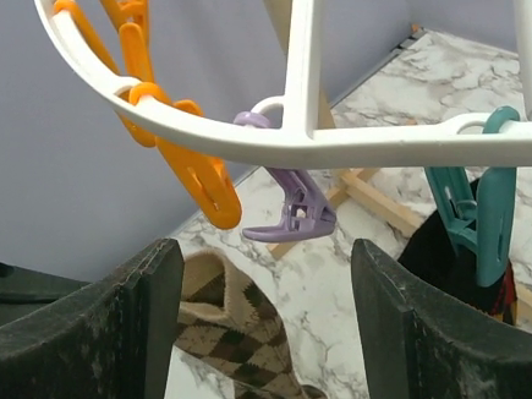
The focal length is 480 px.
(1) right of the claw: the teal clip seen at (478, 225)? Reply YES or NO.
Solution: YES
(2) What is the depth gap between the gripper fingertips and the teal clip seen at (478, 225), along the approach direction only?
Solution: 1.2 cm ahead.
